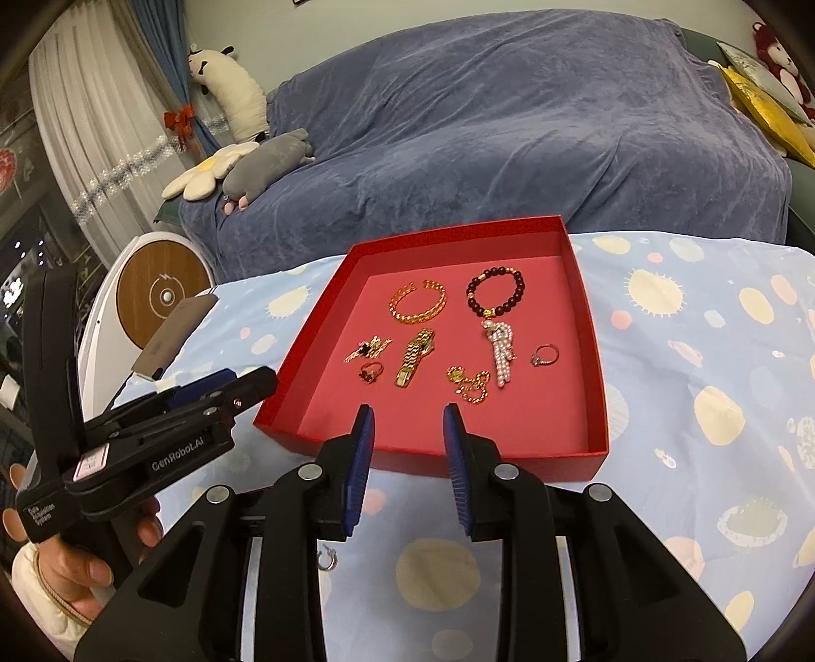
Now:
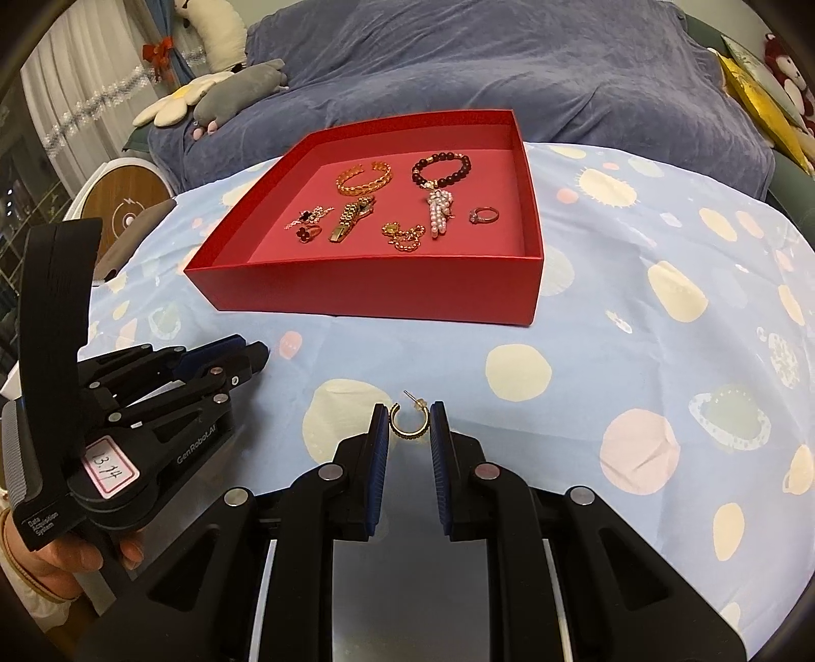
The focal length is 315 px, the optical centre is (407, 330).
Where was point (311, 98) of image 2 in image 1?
[341, 174]
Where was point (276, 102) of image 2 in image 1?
[305, 177]
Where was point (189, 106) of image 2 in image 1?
[217, 179]
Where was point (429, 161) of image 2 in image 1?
[482, 278]
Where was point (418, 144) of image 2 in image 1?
[468, 255]
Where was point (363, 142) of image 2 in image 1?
[411, 255]
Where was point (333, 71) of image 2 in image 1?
[358, 140]
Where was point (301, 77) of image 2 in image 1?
[326, 146]
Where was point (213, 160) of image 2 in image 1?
[247, 237]
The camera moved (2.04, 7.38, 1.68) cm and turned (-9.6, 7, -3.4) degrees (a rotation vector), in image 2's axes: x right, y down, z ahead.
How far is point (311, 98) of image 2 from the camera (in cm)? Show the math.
In image 1: (341, 174)
Lens distortion: too large to triangulate
Estimated depth ≈ 72.9 cm
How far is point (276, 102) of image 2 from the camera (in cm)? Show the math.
In image 1: (305, 177)
Lens distortion: too large to triangulate
Estimated depth ≈ 78.5 cm
